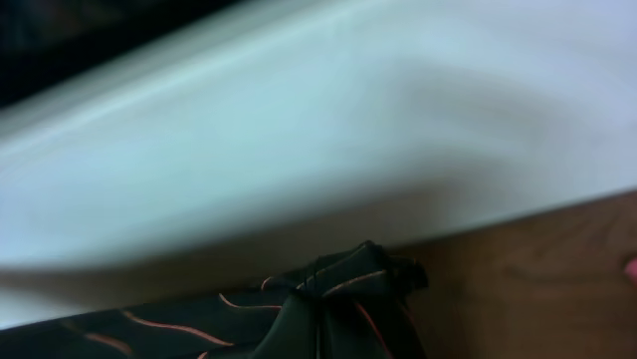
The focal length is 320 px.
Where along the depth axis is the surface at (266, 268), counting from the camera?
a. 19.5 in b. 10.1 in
a.
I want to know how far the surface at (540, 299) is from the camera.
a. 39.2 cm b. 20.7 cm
a.
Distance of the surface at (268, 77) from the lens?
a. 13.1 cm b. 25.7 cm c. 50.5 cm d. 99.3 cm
b.
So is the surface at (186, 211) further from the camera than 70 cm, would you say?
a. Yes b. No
b.
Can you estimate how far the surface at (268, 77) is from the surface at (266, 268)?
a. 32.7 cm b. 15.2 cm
a.
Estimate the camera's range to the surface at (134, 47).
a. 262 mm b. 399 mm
a.
